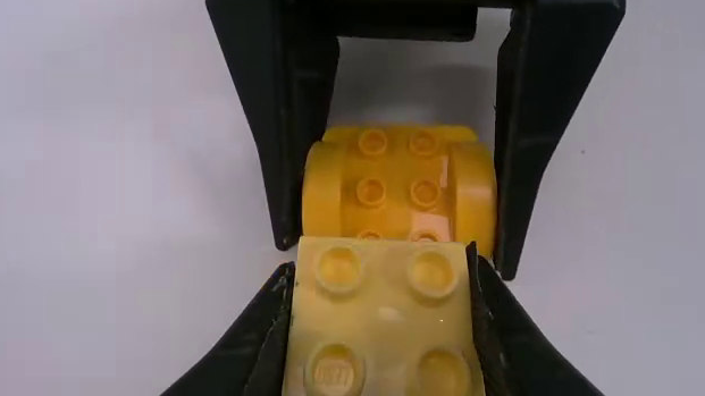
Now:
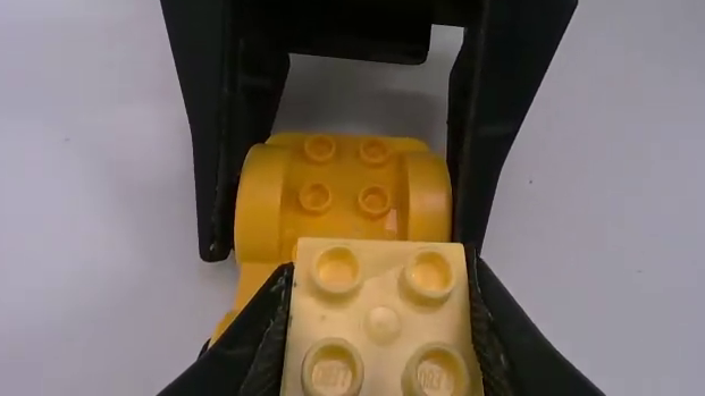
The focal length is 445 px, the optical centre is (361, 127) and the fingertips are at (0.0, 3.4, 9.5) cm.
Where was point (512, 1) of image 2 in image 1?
[555, 17]
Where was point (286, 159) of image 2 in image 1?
[343, 156]
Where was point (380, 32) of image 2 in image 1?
[427, 20]
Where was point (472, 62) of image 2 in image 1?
[515, 66]
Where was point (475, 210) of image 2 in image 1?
[516, 212]
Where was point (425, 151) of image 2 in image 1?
[473, 141]
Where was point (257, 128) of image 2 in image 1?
[314, 121]
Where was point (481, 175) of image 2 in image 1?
[522, 182]
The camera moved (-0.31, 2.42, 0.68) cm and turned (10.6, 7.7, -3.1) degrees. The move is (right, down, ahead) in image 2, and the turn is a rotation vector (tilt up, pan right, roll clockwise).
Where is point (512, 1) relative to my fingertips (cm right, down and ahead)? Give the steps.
In image 1: (555, 17)
Lens distortion: small
With the camera's turn undone = (555, 17) rotated by (-10.6, -7.7, 3.1) degrees = (486, 113)
Shift in y = 113 - 1 = 112 px
Pixels from centre = 113 - 127 = -14 px
Depth = (focal length * move down - pixels from centre * move ahead) / shift = (445 * 2.42 - (-14) * 0.68) / 112 = (1076.9 - (-9.52)) / 112 = 1086.42 / 112 = 9.7 cm
Right of the camera = (x - centre x) * depth / focal length = (512 - 361) * 9.7 / 445 = 3.3 cm
Down from the camera = (y - centre y) * depth / focal length = (1 - 127) * 9.7 / 445 = -2.7 cm
From the fingertips = (right, down, depth) - fingertips = (3.3, -2.7, 9.7) - (0.0, 3.4, 9.5) = (3.3, -6.1, 0.2) cm
Is that point where the fingertips would close? no
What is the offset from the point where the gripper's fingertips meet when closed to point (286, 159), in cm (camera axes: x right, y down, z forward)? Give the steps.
In image 1: (343, 156)
Lens distortion: small
With the camera's turn undone = (343, 156) rotated by (-10.6, -7.7, 3.1) degrees = (277, 239)
Shift in y = 239 - 159 = 80 px
Pixels from centre = 239 - 127 = 112 px
Depth = (focal length * move down - pixels from centre * move ahead) / shift = (445 * 2.42 - 112 * 0.68) / 80 = (1076.9 - 76.16) / 80 = 1000.74 / 80 = 12.5 cm
Right of the camera = (x - centre x) * depth / focal length = (286 - 361) * 12.5 / 445 = -2.1 cm
Down from the camera = (y - centre y) * depth / focal length = (159 - 127) * 12.5 / 445 = 0.9 cm
From the fingertips = (right, down, depth) - fingertips = (-2.1, 0.9, 12.5) - (0.0, 3.4, 9.5) = (-2.1, -2.5, 3.0) cm
Is that point where the fingertips would close? no
